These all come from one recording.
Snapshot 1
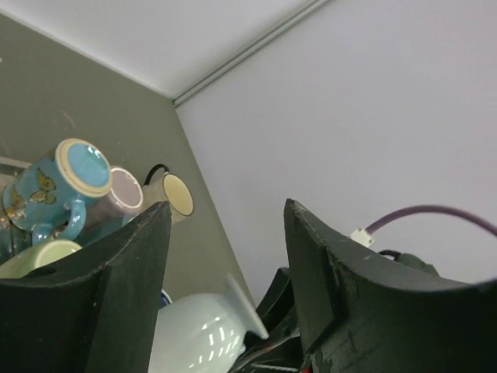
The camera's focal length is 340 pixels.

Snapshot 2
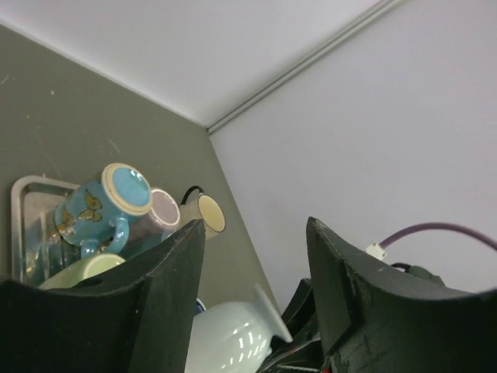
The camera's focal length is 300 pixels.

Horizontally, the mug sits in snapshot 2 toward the left.
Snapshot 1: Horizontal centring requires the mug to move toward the right.
